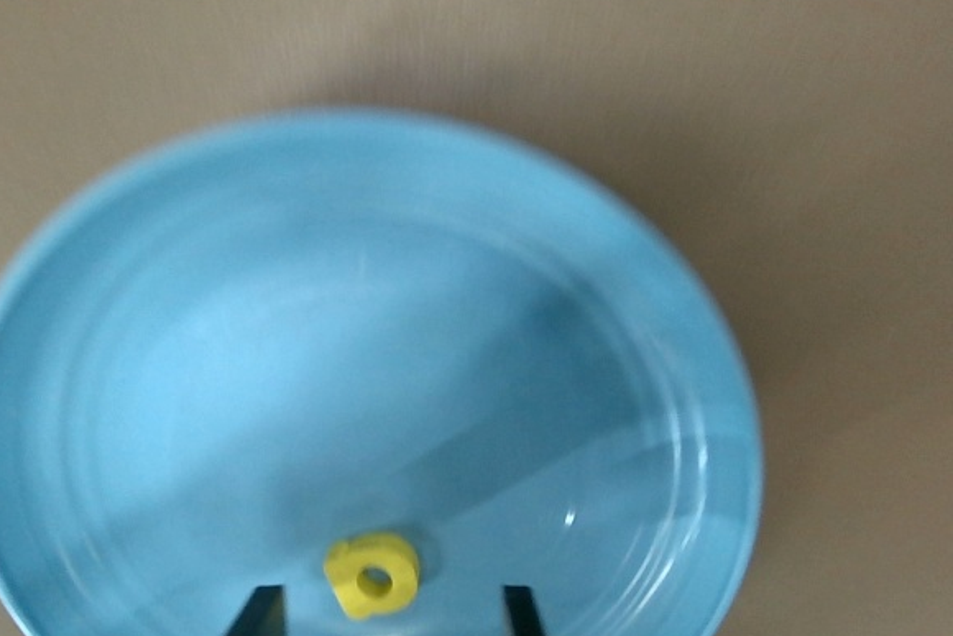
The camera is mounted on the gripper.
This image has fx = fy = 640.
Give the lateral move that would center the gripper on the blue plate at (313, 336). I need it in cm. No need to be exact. left by 2 cm
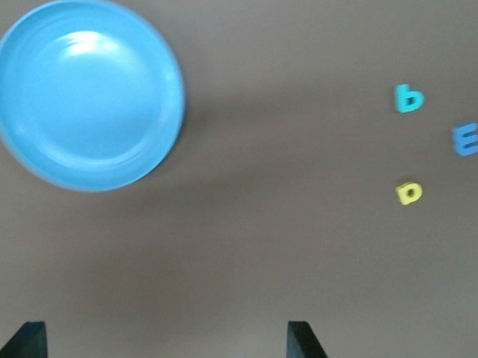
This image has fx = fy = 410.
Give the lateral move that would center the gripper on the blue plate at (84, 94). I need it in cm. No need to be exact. left by 11 cm
